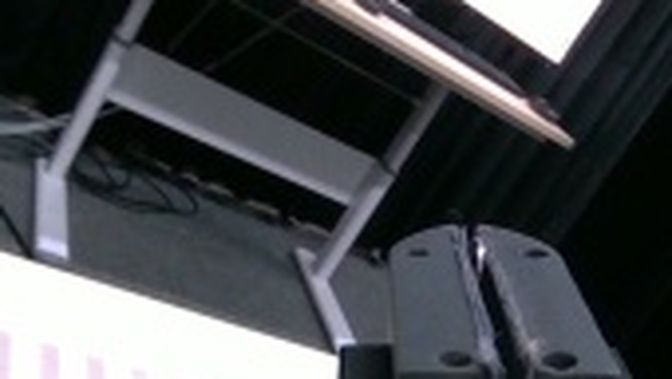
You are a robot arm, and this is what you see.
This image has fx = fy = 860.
> The point at column 543, row 33 vs the point at column 642, row 290: how much deeper into the scene is the first (cm)?
approx. 44 cm
> What's the distance to the point at column 191, row 45 from the camera position (cm)?
approx. 224 cm
> which is deeper the point at column 456, row 365 or the point at column 385, row 112
the point at column 385, row 112
> What depth would a depth sensor at the camera report for the point at column 535, row 73 (cm)?
approx. 246 cm
> Estimate the distance that separates the point at column 456, row 365 and the point at column 385, row 112. Answer in cm.
approx. 236 cm
